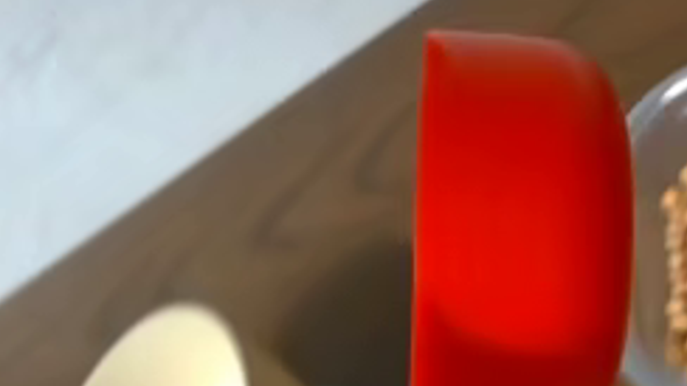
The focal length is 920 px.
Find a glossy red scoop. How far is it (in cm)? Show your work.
Location: (519, 302)
Opposite edges: (416, 281), (630, 287)
Size in the image = √((630 - 416)² + (287 - 281)²) = 214 px
Physical size ≈ 2.2 cm
Distance from the camera = focal length × physical size / size in the image = 920 × 2.2 / 214 = 9.5 cm
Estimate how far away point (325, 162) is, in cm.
56.0
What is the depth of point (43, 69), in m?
0.61
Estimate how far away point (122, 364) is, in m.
0.43
